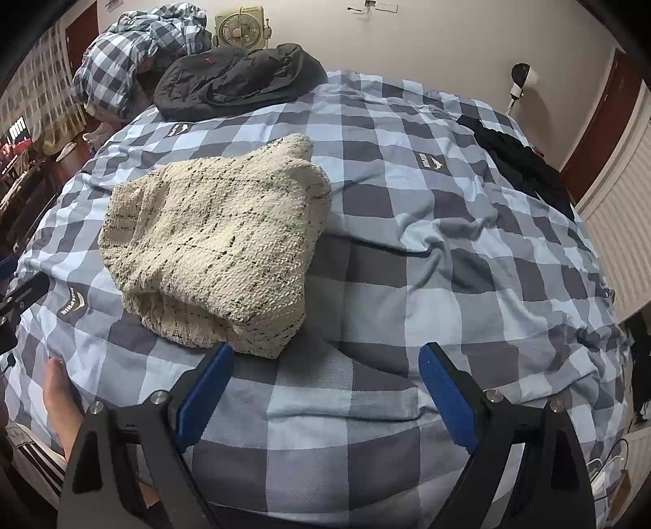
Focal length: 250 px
What's the range from the camera to the spot at pixel 158,212? In cm, please.
Around 20.8 centimeters.
The spot at pixel 447,408 or the spot at pixel 365,462, farther from camera?
The spot at pixel 365,462.
How much distance separates the camera from the spot at pixel 242,322? In cm, please.
Around 15.9 centimeters.
